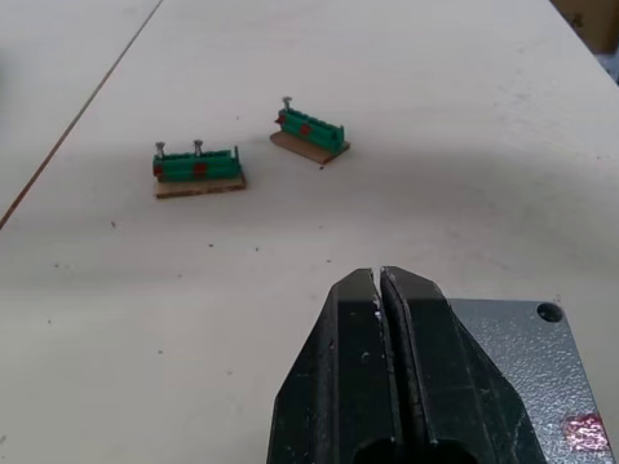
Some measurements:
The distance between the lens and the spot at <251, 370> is 7.7 inches.
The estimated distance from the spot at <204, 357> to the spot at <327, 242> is 3.2 inches.
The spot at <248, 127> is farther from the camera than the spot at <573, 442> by 8.2 inches.
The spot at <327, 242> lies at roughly 9.8 inches from the camera.
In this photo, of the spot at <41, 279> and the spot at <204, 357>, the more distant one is the spot at <41, 279>.
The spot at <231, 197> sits 11.0 inches from the camera.
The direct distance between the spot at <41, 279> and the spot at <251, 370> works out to 4.5 inches.
